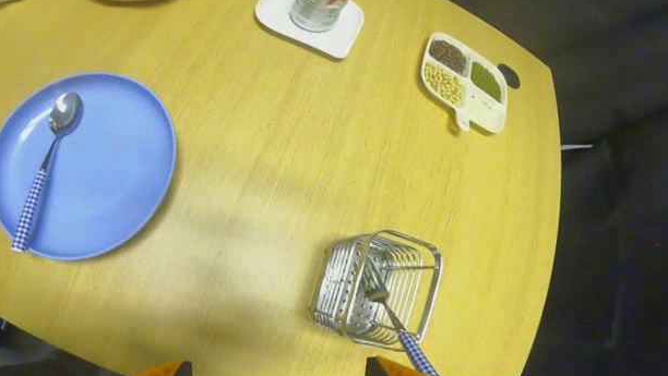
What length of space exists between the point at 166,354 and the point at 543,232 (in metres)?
0.537

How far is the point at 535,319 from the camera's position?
43.9cm

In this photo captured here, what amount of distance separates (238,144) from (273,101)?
0.244 feet

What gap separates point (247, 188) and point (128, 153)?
130 millimetres

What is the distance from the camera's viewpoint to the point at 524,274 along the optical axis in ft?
1.475

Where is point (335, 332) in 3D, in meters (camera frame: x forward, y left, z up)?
(0.340, -0.005, -0.170)

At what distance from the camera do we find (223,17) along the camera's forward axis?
0.411 m

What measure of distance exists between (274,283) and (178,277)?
95 mm

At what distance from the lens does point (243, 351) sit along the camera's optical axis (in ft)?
1.003

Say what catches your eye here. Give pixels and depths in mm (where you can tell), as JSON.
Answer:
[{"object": "blue-and-white checked handle", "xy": [39, 180], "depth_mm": 256}, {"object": "white square coaster", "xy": [277, 12], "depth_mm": 437}, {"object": "round blue plate", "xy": [112, 181], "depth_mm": 302}, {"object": "silver wire cutlery holder", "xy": [337, 283]}, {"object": "matching checked handle", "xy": [420, 360], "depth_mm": 240}]

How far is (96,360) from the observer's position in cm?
25.1

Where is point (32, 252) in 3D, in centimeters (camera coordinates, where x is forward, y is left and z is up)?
(23.7, 27.4, -5.9)

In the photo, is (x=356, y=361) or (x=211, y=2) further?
(x=211, y=2)

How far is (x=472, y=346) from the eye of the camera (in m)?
0.391

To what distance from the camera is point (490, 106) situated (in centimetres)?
49.6

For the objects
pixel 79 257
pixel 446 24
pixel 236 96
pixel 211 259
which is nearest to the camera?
pixel 79 257

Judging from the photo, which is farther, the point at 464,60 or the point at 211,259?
the point at 464,60

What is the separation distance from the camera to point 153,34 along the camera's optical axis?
1.216 ft
